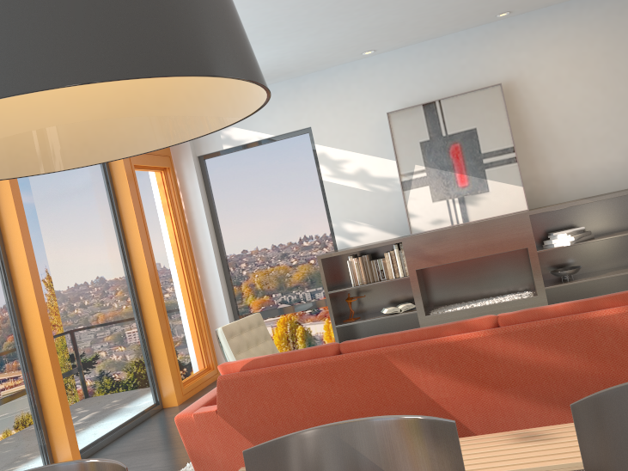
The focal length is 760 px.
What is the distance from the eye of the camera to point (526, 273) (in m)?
7.50

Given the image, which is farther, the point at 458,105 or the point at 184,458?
the point at 458,105

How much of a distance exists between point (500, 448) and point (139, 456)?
3471mm

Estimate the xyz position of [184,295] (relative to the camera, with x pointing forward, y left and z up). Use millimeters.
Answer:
(8544, 1467, -675)

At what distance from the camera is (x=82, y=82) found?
2.49 feet

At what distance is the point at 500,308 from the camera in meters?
7.56

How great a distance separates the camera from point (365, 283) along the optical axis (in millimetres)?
7873

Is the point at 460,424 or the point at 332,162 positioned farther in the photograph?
the point at 332,162

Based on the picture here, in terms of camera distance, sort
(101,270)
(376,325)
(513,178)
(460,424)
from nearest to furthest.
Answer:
(460,424) < (101,270) < (513,178) < (376,325)

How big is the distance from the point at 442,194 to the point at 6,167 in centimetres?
700

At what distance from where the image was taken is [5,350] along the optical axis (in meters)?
5.49

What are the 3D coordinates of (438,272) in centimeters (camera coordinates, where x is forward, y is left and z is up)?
(769, -125, -38)

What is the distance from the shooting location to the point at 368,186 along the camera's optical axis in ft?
27.8

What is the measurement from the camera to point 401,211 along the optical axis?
8.40 m

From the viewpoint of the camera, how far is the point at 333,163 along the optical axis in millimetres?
8546

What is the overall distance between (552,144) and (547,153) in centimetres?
10

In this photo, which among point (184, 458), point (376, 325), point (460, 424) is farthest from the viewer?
point (376, 325)

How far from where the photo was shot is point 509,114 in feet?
26.6

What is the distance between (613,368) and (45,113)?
2.90 m

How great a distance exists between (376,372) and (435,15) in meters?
4.58

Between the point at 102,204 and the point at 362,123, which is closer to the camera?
the point at 102,204

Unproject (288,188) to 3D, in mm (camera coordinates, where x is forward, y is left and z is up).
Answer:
(8760, 298, 536)

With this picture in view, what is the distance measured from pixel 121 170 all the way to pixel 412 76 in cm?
325
